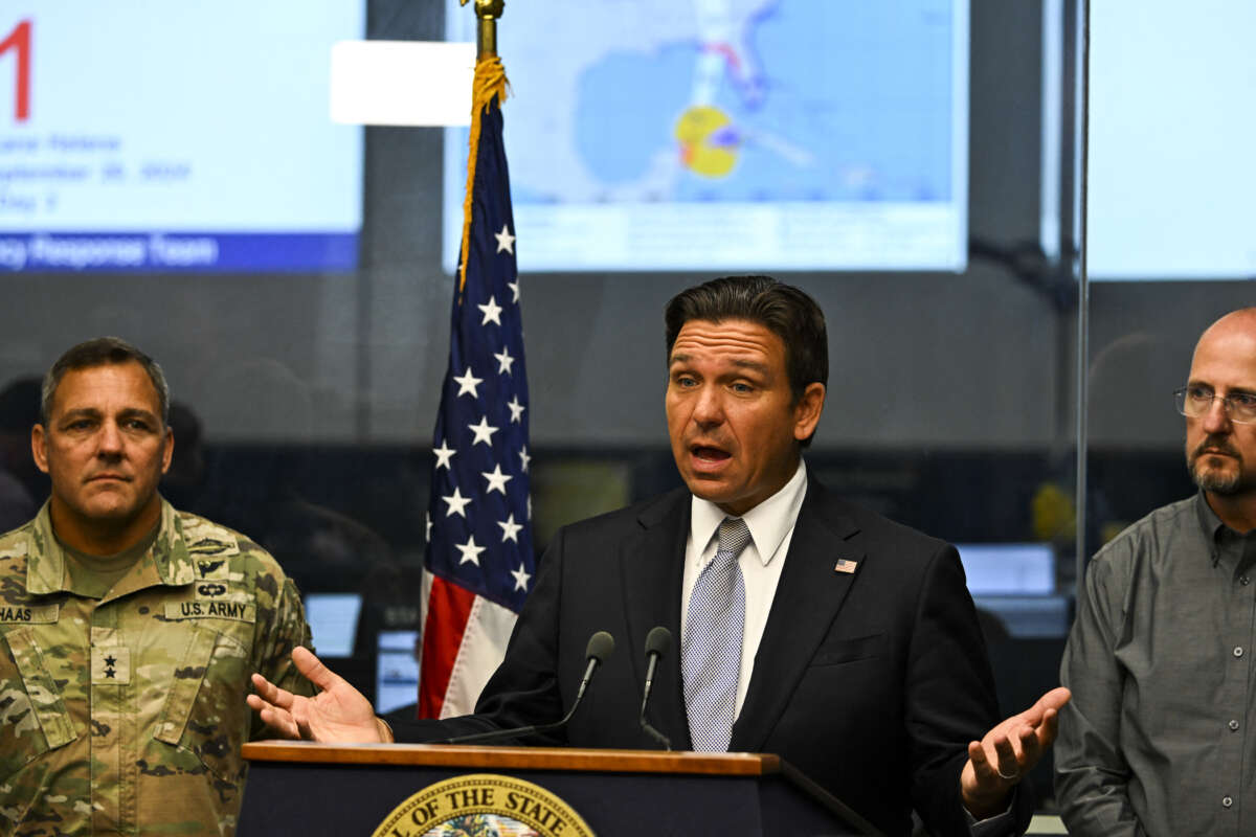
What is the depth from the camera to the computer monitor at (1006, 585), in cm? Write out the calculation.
Edges: (957, 547), (1065, 635)
Actual size parallel to the image plane ≈ 43.5 cm
Apparent size = √((1065 − 957)² + (635 − 547)²) = 139 px
Focal length ≈ 3100 px
Distance from the camera = focal length × actual size ÷ apparent size = 3100 × 43.5 ÷ 139 = 970.1 cm
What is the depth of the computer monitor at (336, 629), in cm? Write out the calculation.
Edges: (332, 594), (332, 658)
Actual size parallel to the image plane ≈ 20.4 cm
Apparent size = 658 − 594 = 64 px
Distance from the camera = focal length × actual size ÷ apparent size = 3100 × 20.4 ÷ 64 = 988.1 cm
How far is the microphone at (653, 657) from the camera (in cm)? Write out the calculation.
Edges: (662, 626), (662, 747)
Actual size parallel to the image plane ≈ 18.7 cm
Apparent size = 747 − 626 = 121 px
Distance from the camera = focal length × actual size ÷ apparent size = 3100 × 18.7 ÷ 121 = 479.1 cm
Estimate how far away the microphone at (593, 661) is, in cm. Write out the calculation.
Edges: (450, 743), (607, 632)
Actual size parallel to the image plane ≈ 29.8 cm
Apparent size = √((607 − 450)² + (743 − 632)²) = 192 px
Distance from the camera = focal length × actual size ÷ apparent size = 3100 × 29.8 ÷ 192 = 481.1 cm
